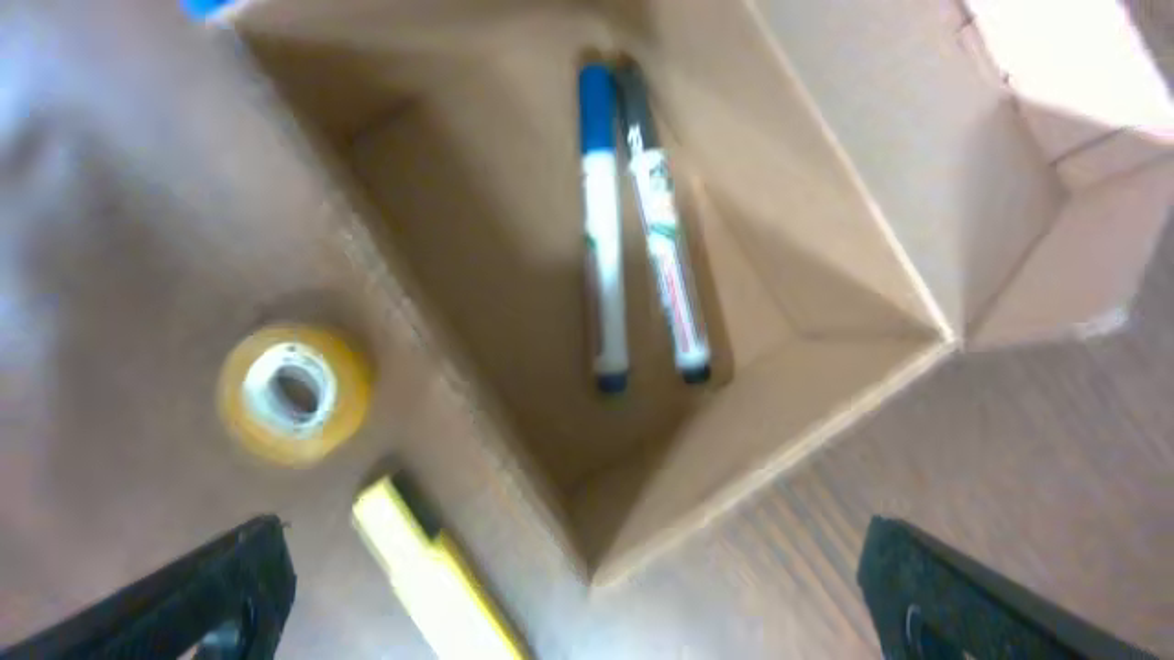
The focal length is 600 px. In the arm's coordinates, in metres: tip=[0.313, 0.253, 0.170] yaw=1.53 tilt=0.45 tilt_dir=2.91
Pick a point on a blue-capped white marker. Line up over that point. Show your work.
Blue-capped white marker: at (597, 94)
Where the gripper would land: (547, 408)
Error right in the picture ≈ 0.021 m
Error up in the picture ≈ 0.142 m
Picture right, in the arm's axes = (cos(yaw), sin(yaw)) = (cos(1.53), sin(1.53)) = (0.041, 0.999)
Picture up, in the arm's axes = (-sin(yaw), cos(yaw)) = (-0.999, 0.041)
Move = error right × picture right + error up × picture up = 0.021 × (0.041, 0.999) + 0.142 × (-0.999, 0.041) = (-0.141, 0.027) m
Goal = tip + move = (0.313, 0.253) + (-0.141, 0.027) = (0.172, 0.280) m
Distance to move = √((-0.141)² + 0.027²) = 0.144 m
Lined up already (within 0.02 m)? 0.144 ≥ 0.02, so no
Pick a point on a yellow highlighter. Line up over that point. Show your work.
Yellow highlighter: at (450, 607)
Where the gripper would land: (547, 408)
Error right in the picture ≈ -0.042 m
Error up in the picture ≈ -0.084 m
Picture right, in the arm's axes = (cos(yaw), sin(yaw)) = (cos(1.53), sin(1.53)) = (0.041, 0.999)
Picture up, in the arm's axes = (-sin(yaw), cos(yaw)) = (-0.999, 0.041)
Move = error right × picture right + error up × picture up = -0.042 × (0.041, 0.999) + (-0.084) × (-0.999, 0.041) = (0.082, -0.045) m
Goal = tip + move = (0.313, 0.253) + (0.082, -0.045) = (0.395, 0.208) m
Distance to move = √(0.082² + (-0.045)²) = 0.094 m
Lined up already (within 0.02 m)? 0.094 ≥ 0.02, so no
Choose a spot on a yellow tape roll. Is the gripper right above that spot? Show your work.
Yellow tape roll: at (296, 376)
Where the gripper would land: (547, 408)
Error right in the picture ≈ -0.111 m
Error up in the picture ≈ 0.014 m
Picture right, in the arm's axes = (cos(yaw), sin(yaw)) = (cos(1.53), sin(1.53)) = (0.041, 0.999)
Picture up, in the arm's axes = (-sin(yaw), cos(yaw)) = (-0.999, 0.041)
Move = error right × picture right + error up × picture up = -0.111 × (0.041, 0.999) + 0.014 × (-0.999, 0.041) = (-0.019, -0.110) m
Goal = tip + move = (0.313, 0.253) + (-0.019, -0.110) = (0.294, 0.143) m
Distance to move = √((-0.019)² + (-0.110)²) = 0.112 m
Lined up (within 0.02 m)? 0.112 ≥ 0.02, so no
